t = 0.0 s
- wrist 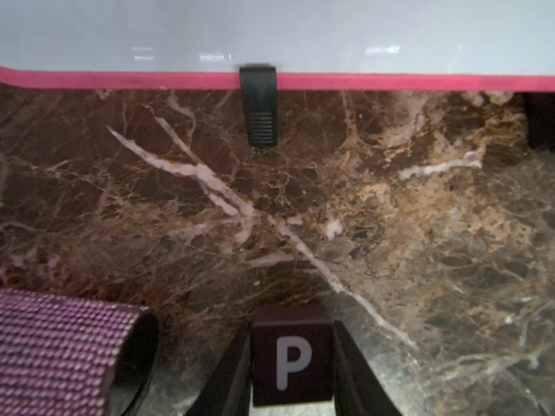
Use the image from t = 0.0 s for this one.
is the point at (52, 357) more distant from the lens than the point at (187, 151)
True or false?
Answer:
false
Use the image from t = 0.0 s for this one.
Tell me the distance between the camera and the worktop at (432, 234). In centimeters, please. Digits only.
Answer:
10.6
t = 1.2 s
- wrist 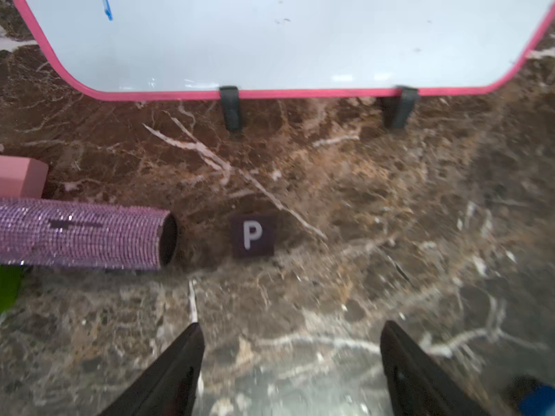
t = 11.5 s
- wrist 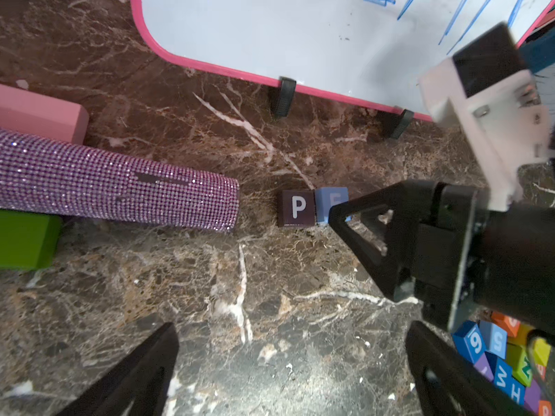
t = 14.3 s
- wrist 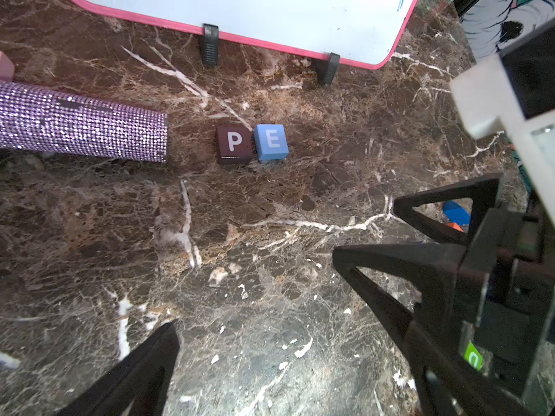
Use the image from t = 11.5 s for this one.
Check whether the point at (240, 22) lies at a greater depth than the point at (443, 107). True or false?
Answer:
true
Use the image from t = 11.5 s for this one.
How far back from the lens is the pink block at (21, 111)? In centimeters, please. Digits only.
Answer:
14.4
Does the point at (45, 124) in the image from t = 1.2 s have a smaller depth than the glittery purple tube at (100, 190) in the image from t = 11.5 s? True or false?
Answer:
false
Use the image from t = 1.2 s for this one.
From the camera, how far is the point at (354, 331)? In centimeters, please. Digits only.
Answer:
17.3
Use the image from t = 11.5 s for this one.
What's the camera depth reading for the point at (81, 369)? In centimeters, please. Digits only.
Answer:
15.0
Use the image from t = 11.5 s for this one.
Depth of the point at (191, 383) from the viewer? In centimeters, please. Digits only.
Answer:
16.8
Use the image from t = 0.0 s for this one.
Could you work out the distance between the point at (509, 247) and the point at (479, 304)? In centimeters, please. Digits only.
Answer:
2.9
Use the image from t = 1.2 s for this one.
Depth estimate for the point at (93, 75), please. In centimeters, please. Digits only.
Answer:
16.1
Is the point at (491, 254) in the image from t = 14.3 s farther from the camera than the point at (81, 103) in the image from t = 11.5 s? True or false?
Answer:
false
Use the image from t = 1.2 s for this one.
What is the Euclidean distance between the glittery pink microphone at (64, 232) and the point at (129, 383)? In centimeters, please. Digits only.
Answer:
10.2
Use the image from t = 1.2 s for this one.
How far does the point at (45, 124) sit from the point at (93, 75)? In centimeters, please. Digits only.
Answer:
7.0
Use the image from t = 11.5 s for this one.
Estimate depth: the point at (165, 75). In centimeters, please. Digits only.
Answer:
18.9
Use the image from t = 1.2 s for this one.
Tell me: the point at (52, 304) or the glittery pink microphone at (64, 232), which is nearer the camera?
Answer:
glittery pink microphone at (64, 232)
